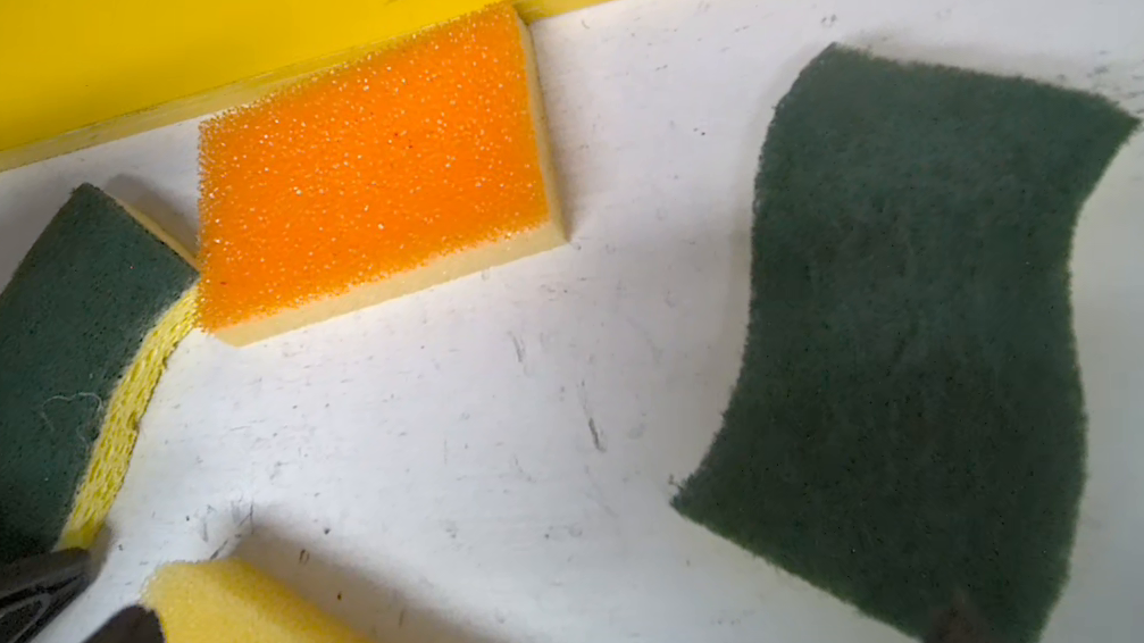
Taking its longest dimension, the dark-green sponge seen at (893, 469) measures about 11 cm.
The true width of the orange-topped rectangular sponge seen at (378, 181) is 7 cm.
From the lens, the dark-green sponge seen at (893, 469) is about 15 cm away.
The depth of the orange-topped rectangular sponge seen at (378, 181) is 23 cm.
